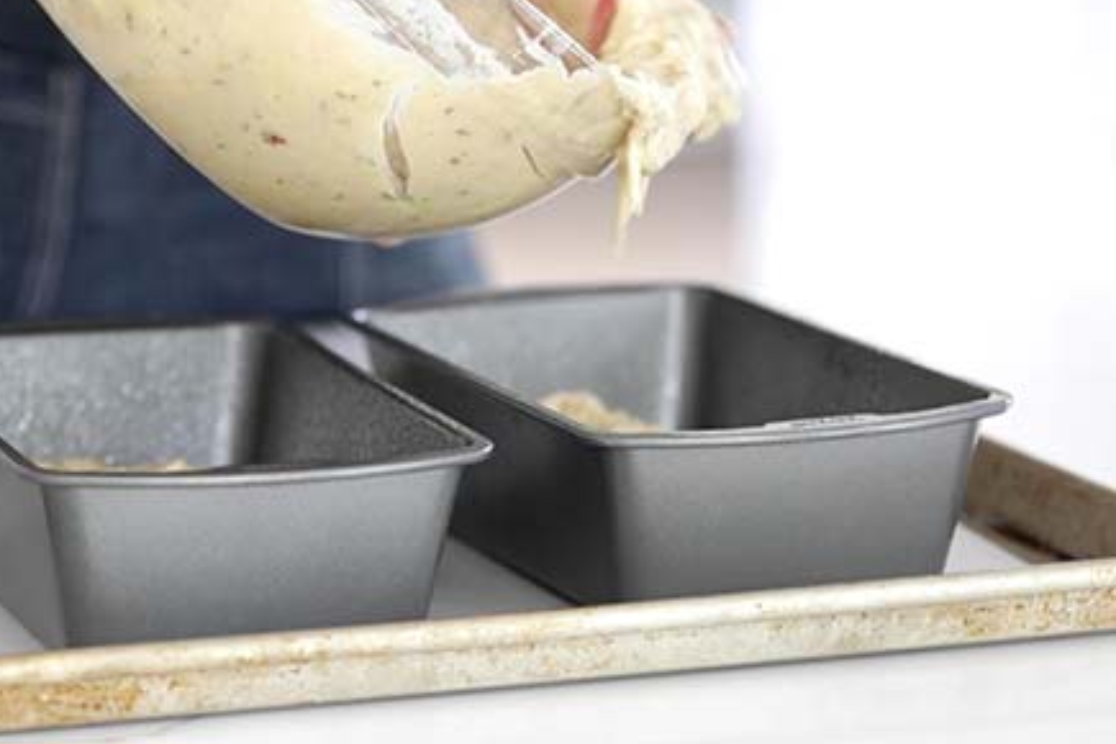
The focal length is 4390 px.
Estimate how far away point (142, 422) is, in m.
1.401
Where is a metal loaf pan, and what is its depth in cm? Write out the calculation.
Location: (717, 460)
Edges: (378, 373), (963, 486)
Span in pixels = √((963 − 378)² + (486 − 373)²) = 596 px
Actual span ≈ 17.4 cm
Depth = focal length × actual span ÷ span in pixels = 4390 × 17.4 ÷ 596 = 128.2 cm
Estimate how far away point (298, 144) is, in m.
1.253
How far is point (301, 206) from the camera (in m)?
1.285
